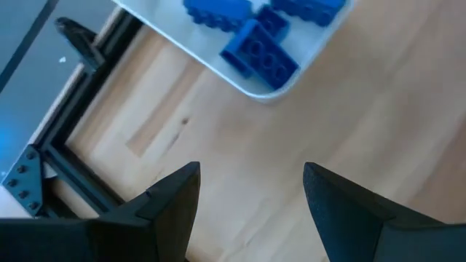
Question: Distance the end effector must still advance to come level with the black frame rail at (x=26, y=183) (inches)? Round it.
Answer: Around 6 in forward.

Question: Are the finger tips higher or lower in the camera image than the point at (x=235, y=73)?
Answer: In the camera image, the finger tips appear lower than the point at (x=235, y=73).

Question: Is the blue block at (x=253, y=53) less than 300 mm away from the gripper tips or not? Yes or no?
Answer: yes

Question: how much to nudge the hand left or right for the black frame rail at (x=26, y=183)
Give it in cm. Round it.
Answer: It's 25 cm to the left.

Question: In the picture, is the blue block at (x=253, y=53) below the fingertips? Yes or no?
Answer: No.

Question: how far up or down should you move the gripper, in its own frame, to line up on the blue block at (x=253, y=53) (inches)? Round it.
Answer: Move the gripper 2 in up.

